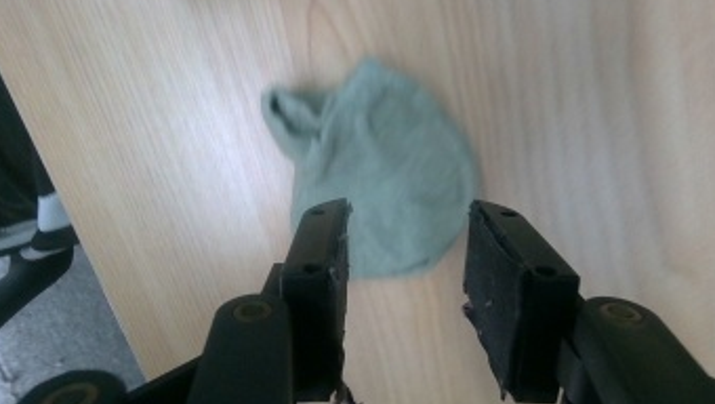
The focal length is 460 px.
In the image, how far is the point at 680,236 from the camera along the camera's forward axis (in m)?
0.196

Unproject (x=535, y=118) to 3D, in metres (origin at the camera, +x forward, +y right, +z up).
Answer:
(0.184, 0.072, 0.033)

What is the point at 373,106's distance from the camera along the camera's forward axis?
16.1 centimetres

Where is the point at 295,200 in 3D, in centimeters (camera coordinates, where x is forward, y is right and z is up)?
(18.2, -2.4, 0.0)

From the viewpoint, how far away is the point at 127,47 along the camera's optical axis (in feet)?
0.587

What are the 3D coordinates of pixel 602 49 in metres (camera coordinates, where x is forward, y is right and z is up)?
(0.177, 0.095, 0.059)

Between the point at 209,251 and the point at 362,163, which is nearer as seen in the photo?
the point at 362,163

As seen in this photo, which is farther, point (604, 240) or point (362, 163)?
point (604, 240)

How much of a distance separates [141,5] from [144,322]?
135 mm

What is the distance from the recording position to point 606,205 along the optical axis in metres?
0.193

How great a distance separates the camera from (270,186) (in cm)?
19.2

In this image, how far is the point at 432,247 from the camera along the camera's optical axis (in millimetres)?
182

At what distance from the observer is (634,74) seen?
179 millimetres

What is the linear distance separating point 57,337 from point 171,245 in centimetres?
91.4

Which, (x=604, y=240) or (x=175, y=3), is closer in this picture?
(x=175, y=3)

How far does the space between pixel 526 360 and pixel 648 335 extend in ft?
0.065

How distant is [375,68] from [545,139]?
79 mm

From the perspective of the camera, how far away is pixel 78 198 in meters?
0.194

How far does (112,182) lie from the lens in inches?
7.56

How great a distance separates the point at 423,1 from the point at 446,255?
103mm

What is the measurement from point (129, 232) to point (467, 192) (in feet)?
0.471
